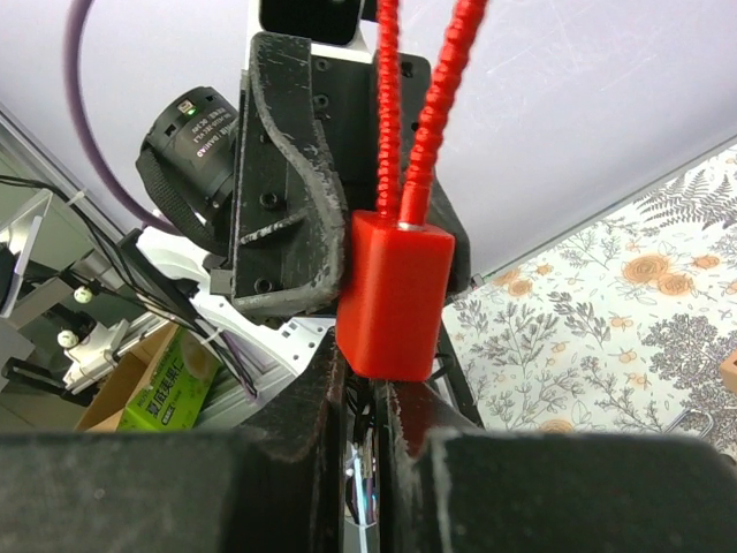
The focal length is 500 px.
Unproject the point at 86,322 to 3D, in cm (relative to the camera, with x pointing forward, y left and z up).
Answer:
(126.6, 72.3, -11.7)

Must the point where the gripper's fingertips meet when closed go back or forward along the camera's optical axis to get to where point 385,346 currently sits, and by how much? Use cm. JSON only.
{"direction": "back", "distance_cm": 5.0}

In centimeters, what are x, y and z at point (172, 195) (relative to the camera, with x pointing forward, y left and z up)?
(25.7, 10.2, 4.2)

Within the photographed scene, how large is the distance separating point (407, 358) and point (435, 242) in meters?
0.024

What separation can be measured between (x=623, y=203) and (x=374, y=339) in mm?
655

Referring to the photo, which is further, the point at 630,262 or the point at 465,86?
the point at 465,86

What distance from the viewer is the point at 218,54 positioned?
0.577 meters

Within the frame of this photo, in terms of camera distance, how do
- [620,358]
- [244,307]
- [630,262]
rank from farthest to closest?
[630,262] → [620,358] → [244,307]

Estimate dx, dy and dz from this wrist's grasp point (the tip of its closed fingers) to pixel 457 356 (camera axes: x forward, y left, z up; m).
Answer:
(0.443, -0.108, -0.075)

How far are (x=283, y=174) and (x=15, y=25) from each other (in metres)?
0.569

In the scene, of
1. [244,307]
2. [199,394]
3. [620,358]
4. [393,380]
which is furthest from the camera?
[199,394]

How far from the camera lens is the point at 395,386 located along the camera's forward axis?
0.102m

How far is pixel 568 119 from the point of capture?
66.2 centimetres

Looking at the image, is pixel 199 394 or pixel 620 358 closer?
pixel 620 358

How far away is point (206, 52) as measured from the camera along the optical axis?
1.883 ft

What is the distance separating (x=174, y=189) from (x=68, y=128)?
1.490 ft

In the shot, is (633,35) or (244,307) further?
(633,35)

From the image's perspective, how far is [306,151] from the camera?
0.449 ft

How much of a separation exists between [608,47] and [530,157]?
0.519 feet

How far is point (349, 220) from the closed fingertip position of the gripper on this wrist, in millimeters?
50

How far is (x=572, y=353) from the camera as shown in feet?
1.648

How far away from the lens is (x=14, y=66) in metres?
0.563

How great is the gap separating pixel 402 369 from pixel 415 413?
0.051 feet

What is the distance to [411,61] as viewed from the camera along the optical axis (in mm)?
190

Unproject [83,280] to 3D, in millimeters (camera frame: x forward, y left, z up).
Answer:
(686, 396, -6)

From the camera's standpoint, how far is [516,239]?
743 millimetres

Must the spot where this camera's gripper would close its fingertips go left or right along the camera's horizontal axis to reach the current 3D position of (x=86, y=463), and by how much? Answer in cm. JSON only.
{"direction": "left", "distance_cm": 1.7}
